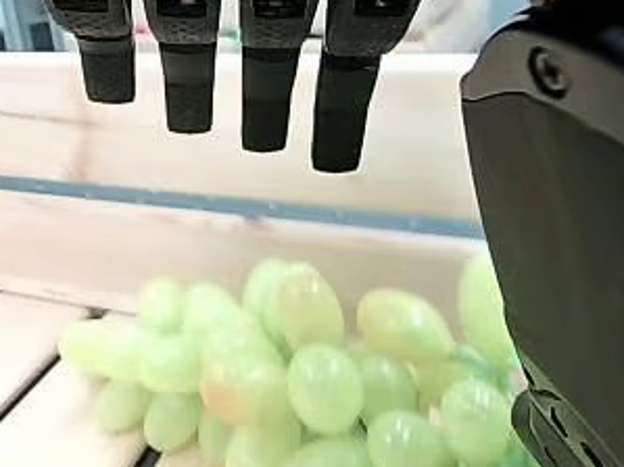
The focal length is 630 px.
Judging by eye, the spot at pixel 243,217 is 27.5 cm from the camera.
Judging by eye, the spot at pixel 80,390 is 26.3 cm from the camera.
In this image, the depth of the spot at pixel 28,313 is roughly 31.3 cm.
Of the two, the spot at pixel 153,409 and the spot at pixel 604,434, the one nearest the camera is the spot at pixel 604,434.
The distance between the lens and the spot at pixel 322,244 is 26.8 cm.
